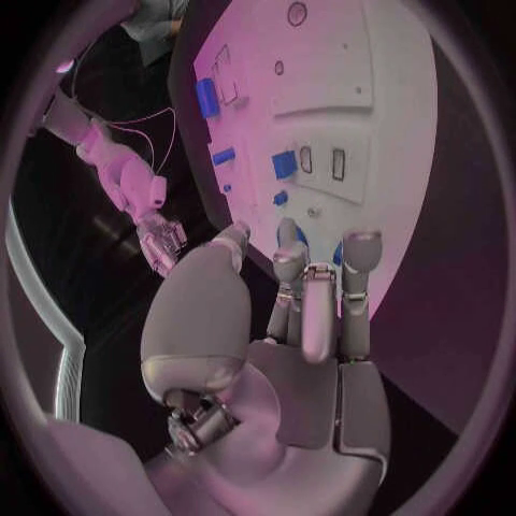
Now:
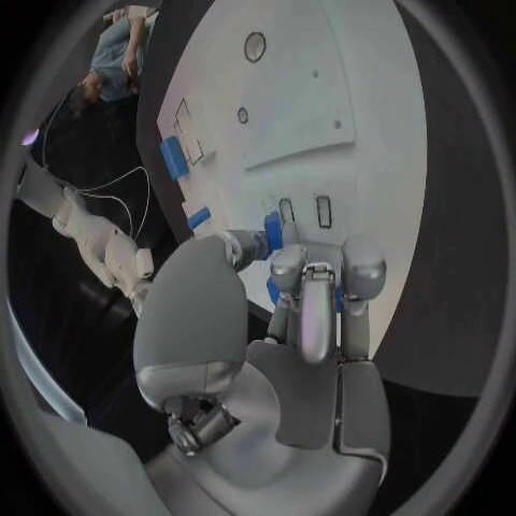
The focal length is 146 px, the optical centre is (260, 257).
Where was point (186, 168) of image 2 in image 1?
[217, 109]
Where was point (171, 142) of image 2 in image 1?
[206, 83]
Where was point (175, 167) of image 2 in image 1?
[207, 106]
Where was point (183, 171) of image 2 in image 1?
[214, 112]
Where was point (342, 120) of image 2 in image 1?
[362, 87]
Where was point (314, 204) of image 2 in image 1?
[330, 156]
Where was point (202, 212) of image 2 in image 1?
[227, 151]
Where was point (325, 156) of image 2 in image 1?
[345, 116]
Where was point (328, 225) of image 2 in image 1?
[340, 177]
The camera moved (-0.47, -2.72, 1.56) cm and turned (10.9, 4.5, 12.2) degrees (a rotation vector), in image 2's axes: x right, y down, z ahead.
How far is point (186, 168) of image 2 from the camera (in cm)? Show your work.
Match in image 1: (217, 109)
Lens distortion: too large to triangulate
Depth ≈ 21.2 cm
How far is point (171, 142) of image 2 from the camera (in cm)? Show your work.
Match in image 1: (206, 83)
Lens distortion: too large to triangulate
Depth ≈ 18.3 cm
